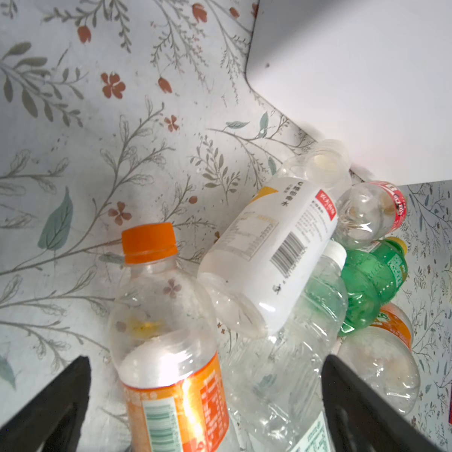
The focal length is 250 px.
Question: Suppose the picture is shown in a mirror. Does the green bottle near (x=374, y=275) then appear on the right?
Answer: no

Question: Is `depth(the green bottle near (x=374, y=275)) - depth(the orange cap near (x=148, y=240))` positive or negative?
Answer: positive

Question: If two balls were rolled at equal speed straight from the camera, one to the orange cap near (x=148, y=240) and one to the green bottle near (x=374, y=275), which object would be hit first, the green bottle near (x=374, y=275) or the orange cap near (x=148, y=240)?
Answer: the orange cap

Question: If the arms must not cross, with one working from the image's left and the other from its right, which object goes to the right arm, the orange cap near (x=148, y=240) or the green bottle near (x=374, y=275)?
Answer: the green bottle

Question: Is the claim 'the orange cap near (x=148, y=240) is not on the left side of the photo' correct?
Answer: no

